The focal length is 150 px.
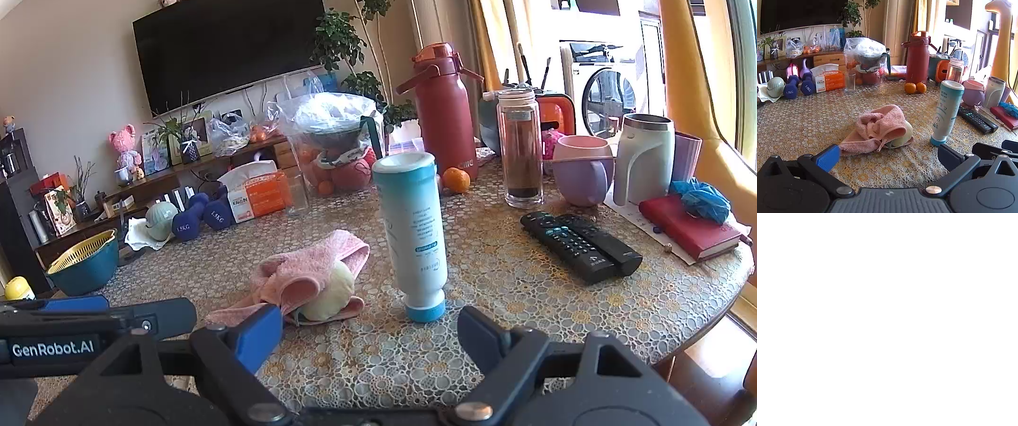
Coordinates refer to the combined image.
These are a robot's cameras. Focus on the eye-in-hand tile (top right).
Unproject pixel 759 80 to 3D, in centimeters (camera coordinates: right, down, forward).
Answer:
(-165.3, -33.5, 143.0)

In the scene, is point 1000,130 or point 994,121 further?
point 994,121

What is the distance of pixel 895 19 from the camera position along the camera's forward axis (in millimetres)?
1673

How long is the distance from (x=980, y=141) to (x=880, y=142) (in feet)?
0.96

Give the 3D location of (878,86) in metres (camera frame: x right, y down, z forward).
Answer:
(-0.041, -0.091, 0.693)

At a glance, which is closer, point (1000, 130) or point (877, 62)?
point (1000, 130)

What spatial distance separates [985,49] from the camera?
7.796 feet

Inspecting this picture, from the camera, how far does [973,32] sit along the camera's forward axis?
80.18 inches

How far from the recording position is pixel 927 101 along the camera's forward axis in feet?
1.95

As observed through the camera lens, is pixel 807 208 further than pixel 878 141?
No

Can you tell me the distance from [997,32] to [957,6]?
93.8cm

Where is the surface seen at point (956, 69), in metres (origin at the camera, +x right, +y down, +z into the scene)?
(0.258, -0.141, 0.519)

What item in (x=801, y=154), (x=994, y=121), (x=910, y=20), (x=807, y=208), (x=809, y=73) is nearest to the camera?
(x=807, y=208)

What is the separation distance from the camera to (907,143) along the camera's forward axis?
359mm

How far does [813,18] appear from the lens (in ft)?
4.96

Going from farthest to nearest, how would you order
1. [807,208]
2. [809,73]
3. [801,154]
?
[809,73], [801,154], [807,208]

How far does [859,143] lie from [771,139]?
0.26 m

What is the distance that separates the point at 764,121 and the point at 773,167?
1.506 feet

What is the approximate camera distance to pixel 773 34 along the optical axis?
1.38m

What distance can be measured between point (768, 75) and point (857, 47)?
5.628ft

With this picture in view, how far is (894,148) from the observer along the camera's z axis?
0.34m

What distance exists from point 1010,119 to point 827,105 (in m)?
0.69

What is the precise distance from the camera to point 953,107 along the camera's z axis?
297 millimetres
